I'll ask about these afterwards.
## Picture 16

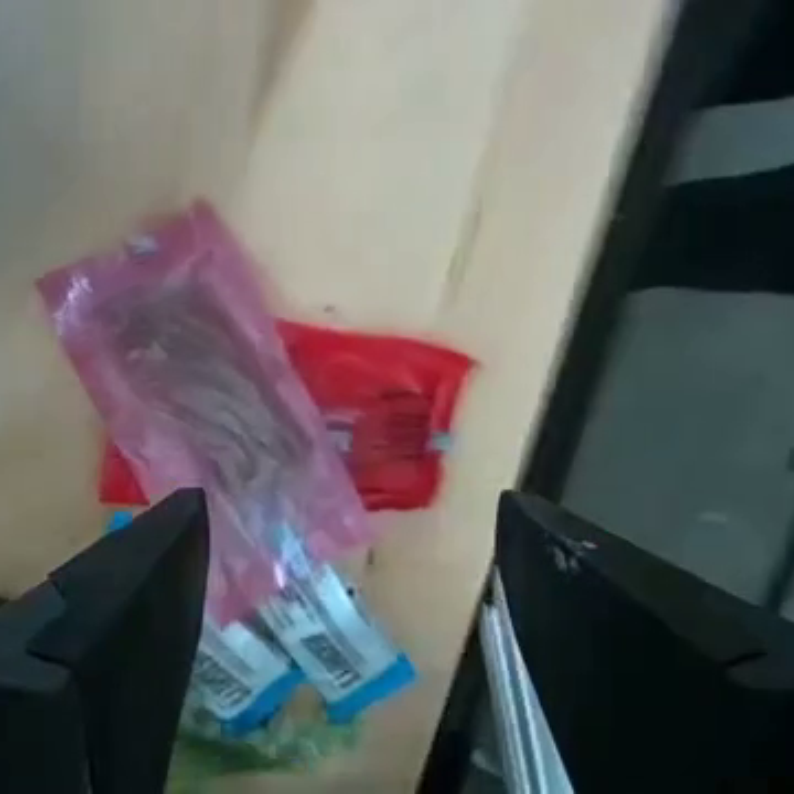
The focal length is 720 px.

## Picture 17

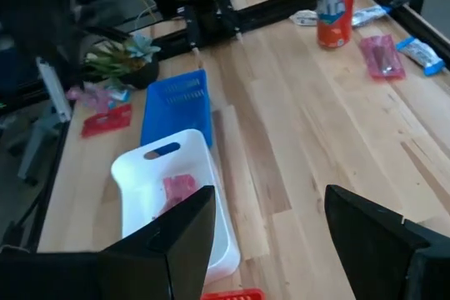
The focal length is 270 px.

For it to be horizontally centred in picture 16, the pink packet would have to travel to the right.
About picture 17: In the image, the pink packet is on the right.
